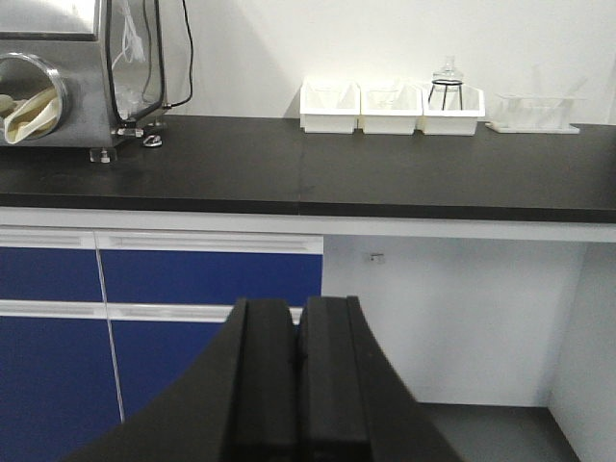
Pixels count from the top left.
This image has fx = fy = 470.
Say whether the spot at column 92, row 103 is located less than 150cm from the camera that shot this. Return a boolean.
true
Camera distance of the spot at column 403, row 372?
approximately 131.7cm
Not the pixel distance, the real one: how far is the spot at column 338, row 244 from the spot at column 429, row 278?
approximately 24.9cm
